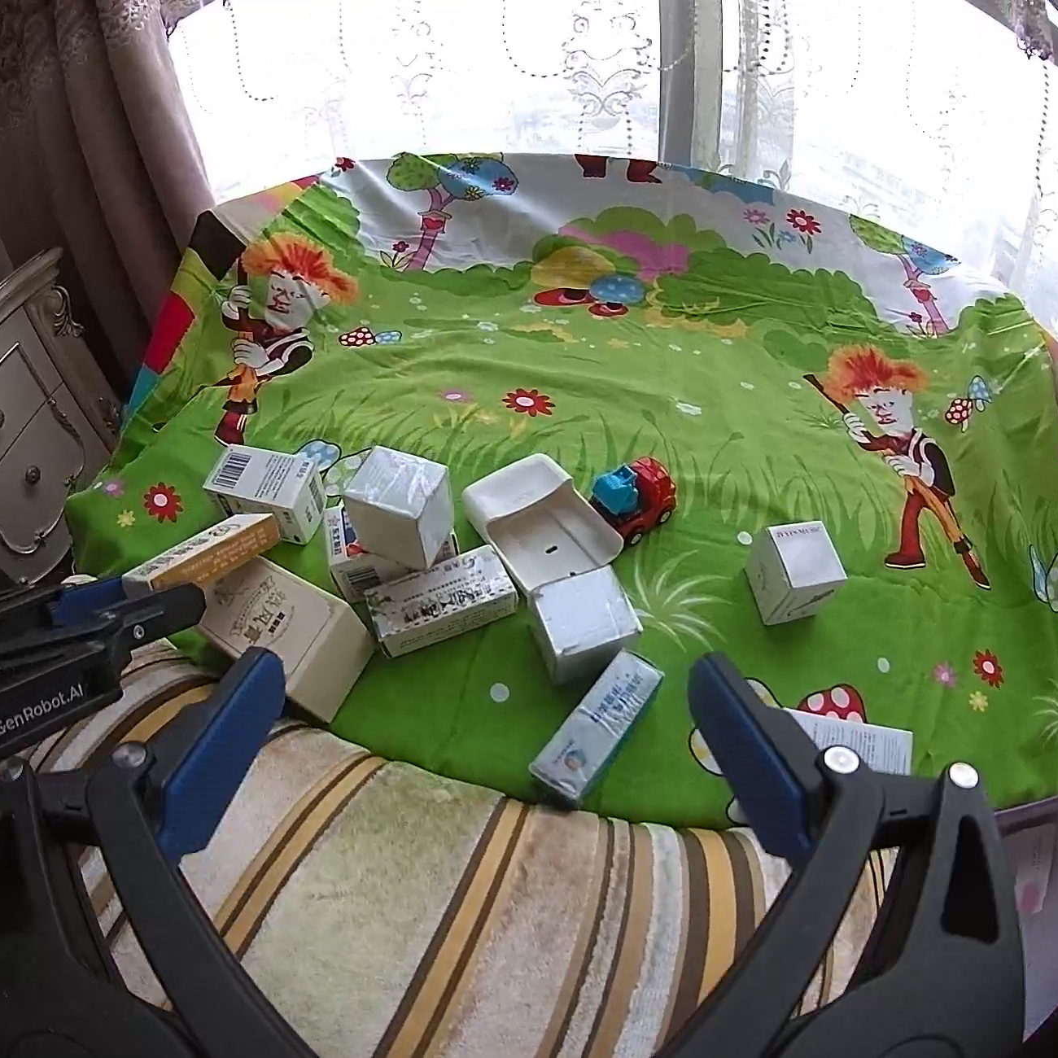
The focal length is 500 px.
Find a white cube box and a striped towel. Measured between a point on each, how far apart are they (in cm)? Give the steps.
White cube box: pixel (398, 512), depth ≈ 21.2 cm
Striped towel: pixel (480, 895), depth ≈ 12.9 cm
Difference in the image plane ≈ 13.1 cm
Depth difference = 21.2 - 12.9 = 8.3 cm
Total distance = √(difference in the image plane² + depth difference²) = √(13.1² + 8.3²) = 15.5 cm
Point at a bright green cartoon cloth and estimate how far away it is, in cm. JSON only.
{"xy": [643, 366], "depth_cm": 40.8}
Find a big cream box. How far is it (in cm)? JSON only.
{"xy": [286, 631], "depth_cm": 21.1}
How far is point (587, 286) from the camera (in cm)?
48.8
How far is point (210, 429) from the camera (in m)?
0.36
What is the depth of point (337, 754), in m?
0.19
